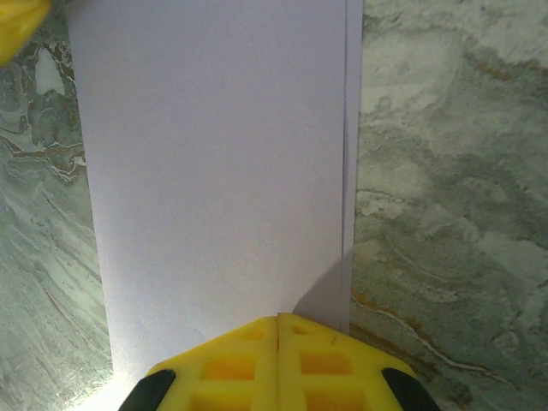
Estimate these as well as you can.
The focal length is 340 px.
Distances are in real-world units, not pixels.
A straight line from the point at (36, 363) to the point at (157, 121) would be 192 mm long.
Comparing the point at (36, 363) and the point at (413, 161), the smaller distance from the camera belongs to the point at (413, 161).
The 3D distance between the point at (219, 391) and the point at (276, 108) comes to 62 mm.
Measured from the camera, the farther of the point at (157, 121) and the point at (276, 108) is the point at (157, 121).
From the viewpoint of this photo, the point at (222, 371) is 72 mm away.
